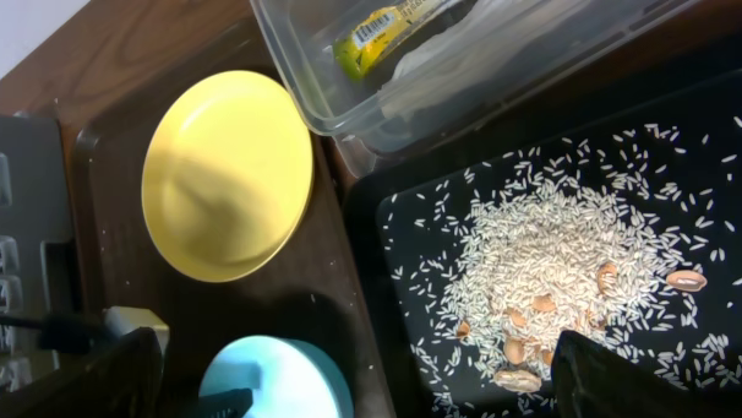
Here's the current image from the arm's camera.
Prompt: To get to the light blue bowl at [279, 367], does the yellow plate at [228, 169] need to travel up or down in the frame?
Response: down

Prompt: Would reaching the black tray at [699, 109] require the gripper fingertips to move farther than 40 centimeters in a straight line? Return a boolean.
Response: False

Prompt: right or left: where does the yellow plate at [228, 169] have to go to get to the black tray at [699, 109]?
Response: right

Prompt: To get to the black tray at [699, 109], must the light blue bowl at [279, 367] move right or left in the picture?
Response: right

Prompt: Looking at the yellow plate at [228, 169], would the black tray at [699, 109] have to come closer to the camera or go farther from it to end up there?
Response: farther

